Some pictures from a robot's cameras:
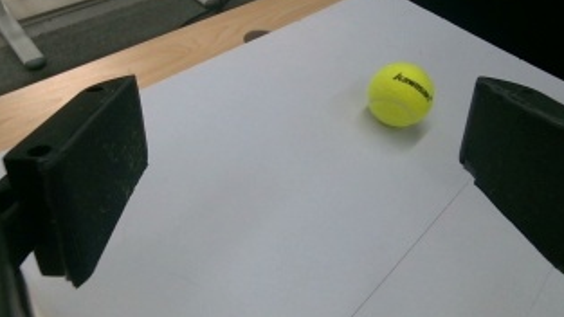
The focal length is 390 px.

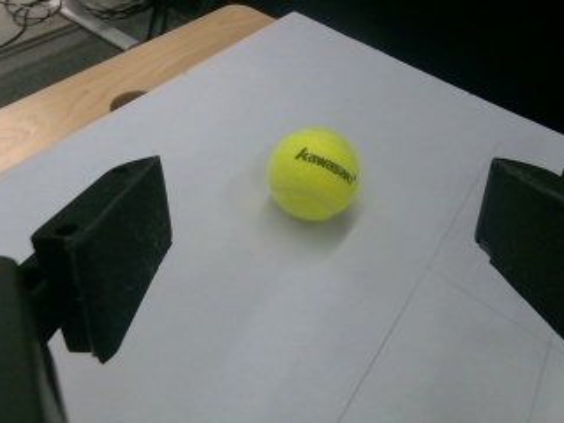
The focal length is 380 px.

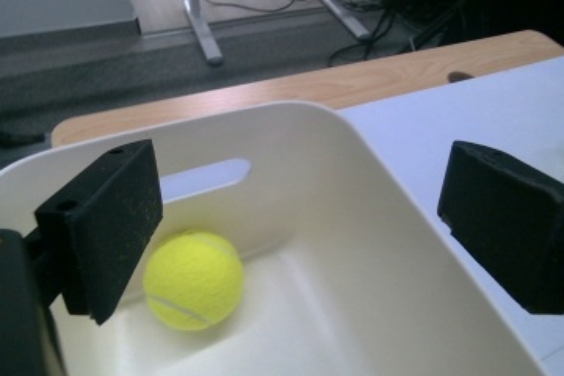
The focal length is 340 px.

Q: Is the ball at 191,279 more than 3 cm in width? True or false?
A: true
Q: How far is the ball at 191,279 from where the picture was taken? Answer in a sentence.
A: The depth of the ball at 191,279 is 21.1 cm.
